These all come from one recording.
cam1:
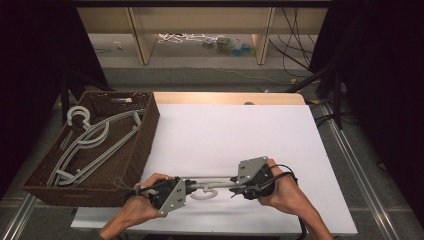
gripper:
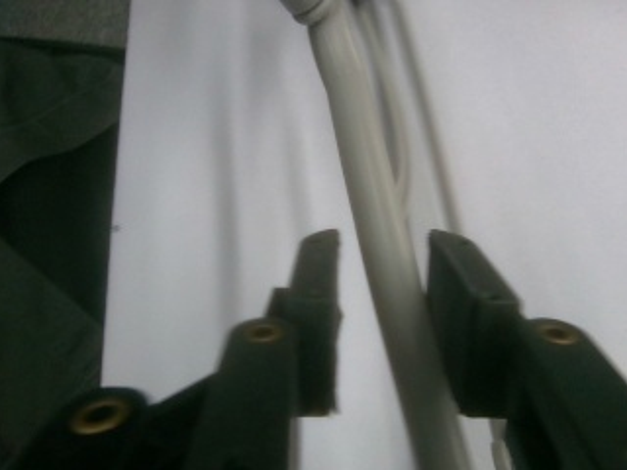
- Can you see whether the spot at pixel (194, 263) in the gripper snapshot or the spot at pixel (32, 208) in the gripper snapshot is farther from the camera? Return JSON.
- {"result": "spot at pixel (32, 208) in the gripper snapshot"}
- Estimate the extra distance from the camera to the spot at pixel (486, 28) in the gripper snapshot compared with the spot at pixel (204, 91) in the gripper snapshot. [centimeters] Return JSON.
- {"result_cm": 4.2}
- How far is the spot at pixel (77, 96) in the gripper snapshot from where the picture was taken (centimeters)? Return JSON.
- {"result_cm": 28.9}
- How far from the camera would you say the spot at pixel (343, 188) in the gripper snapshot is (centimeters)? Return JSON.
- {"result_cm": 21.8}
